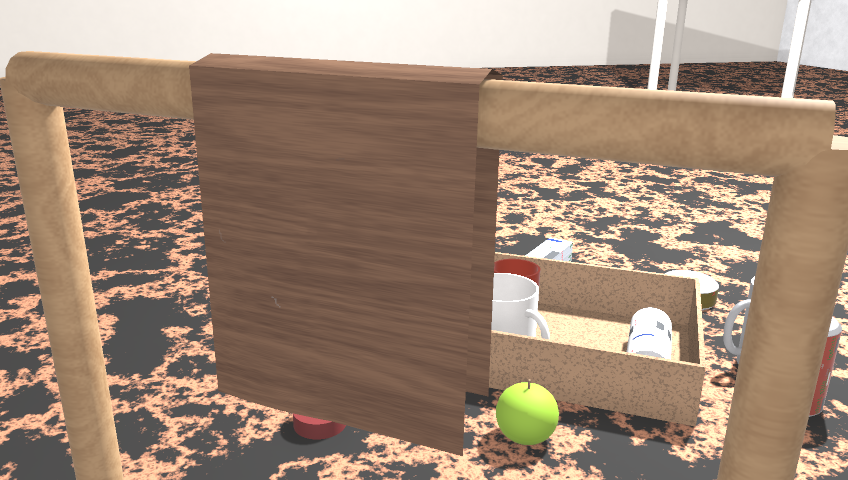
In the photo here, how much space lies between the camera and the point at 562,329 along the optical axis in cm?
99.2

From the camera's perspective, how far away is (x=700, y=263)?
4.078 feet

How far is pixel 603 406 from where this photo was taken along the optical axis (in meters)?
0.810

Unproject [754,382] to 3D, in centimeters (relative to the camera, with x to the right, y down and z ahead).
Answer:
(12.4, 5.4, 26.3)

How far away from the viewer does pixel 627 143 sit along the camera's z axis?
0.251 meters

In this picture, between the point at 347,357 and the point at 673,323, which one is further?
the point at 673,323

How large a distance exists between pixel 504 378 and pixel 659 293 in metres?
0.306

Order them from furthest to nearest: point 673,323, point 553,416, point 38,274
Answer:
point 673,323 → point 553,416 → point 38,274

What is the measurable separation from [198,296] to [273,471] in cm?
45.9

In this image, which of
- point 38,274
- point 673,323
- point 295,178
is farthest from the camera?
point 673,323

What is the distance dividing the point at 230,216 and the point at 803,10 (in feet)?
6.801

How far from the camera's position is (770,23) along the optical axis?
15.124ft

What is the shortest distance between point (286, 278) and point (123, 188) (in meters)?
1.480

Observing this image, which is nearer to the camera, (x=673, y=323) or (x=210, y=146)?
(x=210, y=146)

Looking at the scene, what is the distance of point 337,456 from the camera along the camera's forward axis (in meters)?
0.724

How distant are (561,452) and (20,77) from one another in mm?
599

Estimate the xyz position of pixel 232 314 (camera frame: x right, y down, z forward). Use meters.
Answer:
(-0.094, 0.036, 0.343)

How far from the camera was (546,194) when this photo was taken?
1.642 meters

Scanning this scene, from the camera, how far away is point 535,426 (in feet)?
2.347

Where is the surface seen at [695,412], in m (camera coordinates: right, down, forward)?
(0.301, 0.191, 0.776)

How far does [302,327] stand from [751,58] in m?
5.028

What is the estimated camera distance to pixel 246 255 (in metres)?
0.328
